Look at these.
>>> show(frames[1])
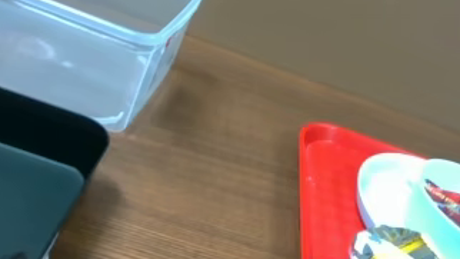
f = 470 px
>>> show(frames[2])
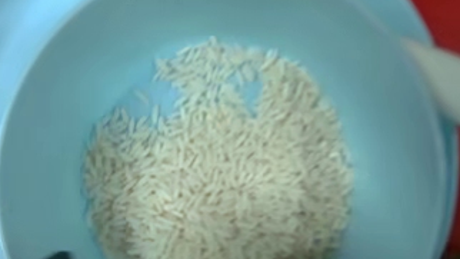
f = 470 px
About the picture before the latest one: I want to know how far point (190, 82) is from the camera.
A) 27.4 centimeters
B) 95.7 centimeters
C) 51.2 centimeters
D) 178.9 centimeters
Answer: C
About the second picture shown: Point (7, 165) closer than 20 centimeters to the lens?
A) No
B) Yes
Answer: B
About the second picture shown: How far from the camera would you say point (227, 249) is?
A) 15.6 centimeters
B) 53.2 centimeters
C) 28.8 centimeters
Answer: A
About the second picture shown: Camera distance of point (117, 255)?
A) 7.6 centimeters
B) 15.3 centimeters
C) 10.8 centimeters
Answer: B
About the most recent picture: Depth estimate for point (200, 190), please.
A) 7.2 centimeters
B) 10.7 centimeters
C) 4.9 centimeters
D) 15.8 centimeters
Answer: D
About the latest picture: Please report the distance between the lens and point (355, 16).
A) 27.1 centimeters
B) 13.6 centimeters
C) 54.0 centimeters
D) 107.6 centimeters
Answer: B
